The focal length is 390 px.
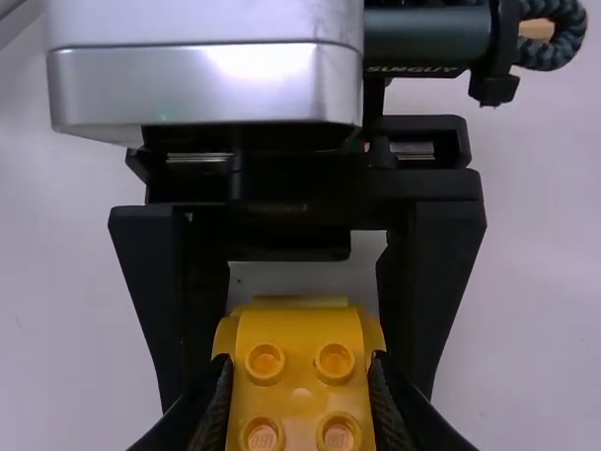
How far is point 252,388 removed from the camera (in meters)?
0.087

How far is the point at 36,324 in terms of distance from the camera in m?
0.159

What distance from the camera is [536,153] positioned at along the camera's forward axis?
22.7 centimetres

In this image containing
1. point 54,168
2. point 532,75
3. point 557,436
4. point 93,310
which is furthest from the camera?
point 532,75

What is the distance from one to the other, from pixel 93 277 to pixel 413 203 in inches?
5.72

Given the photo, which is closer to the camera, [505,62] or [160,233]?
[505,62]

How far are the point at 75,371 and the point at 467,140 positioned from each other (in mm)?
161

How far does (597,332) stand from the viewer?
0.155m

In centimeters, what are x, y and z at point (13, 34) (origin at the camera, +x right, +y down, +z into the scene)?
(-24.3, -16.2, 32.9)

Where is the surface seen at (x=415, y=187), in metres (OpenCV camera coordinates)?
(0.030, -0.010, 0.102)

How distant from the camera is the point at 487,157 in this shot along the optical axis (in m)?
0.225

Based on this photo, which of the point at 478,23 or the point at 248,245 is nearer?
the point at 478,23

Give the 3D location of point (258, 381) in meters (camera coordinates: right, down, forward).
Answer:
(-0.010, 0.035, 0.087)

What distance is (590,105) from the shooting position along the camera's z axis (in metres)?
0.260

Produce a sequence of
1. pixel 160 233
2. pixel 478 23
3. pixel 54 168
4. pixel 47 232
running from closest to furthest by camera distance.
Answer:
pixel 478 23 → pixel 160 233 → pixel 47 232 → pixel 54 168

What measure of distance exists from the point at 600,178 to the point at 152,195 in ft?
0.769

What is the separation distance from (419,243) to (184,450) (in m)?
0.072

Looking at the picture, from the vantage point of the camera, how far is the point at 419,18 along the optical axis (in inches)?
2.50

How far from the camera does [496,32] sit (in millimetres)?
67

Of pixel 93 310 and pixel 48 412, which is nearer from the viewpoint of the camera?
pixel 48 412

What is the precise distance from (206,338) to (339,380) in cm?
5.0

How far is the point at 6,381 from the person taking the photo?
144mm
